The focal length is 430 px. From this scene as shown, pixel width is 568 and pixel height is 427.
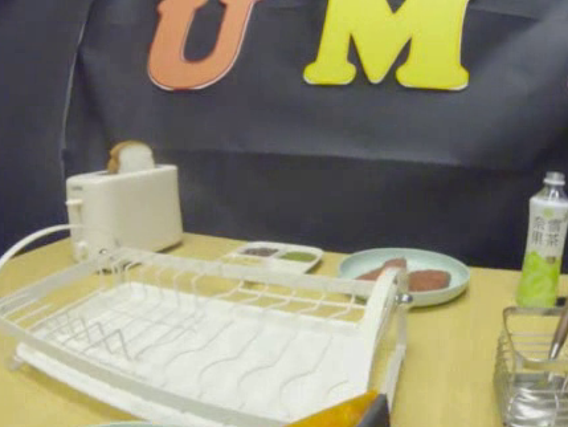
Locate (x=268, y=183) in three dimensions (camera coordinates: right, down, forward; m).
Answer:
(-0.037, -0.072, 0.934)

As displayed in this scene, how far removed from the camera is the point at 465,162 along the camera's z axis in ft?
2.537

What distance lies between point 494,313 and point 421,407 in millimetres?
254

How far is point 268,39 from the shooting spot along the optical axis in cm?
90.0

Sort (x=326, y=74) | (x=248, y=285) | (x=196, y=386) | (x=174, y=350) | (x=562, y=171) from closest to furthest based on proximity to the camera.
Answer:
(x=196, y=386) < (x=174, y=350) < (x=248, y=285) < (x=562, y=171) < (x=326, y=74)

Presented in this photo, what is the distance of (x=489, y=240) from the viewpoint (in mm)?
776

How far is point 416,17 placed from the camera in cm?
77.7

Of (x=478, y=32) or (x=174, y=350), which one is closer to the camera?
(x=174, y=350)

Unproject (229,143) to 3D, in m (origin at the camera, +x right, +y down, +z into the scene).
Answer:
(-0.134, -0.173, 0.958)

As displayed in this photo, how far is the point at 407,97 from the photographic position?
0.804 metres

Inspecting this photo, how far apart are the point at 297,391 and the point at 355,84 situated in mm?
694

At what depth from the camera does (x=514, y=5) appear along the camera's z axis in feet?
2.283

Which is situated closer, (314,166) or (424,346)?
(424,346)

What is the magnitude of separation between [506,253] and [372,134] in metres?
0.392

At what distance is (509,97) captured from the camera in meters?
0.724

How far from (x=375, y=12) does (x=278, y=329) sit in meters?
0.732

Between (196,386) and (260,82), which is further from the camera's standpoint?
(260,82)

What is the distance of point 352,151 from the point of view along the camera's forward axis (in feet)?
2.812

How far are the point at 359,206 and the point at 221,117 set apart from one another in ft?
1.308

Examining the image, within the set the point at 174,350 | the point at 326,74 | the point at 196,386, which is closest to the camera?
the point at 196,386

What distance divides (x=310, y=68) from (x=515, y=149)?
47.5cm

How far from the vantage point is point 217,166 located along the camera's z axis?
0.976 m

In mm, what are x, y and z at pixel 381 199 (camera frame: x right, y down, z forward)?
(198, -32, 846)
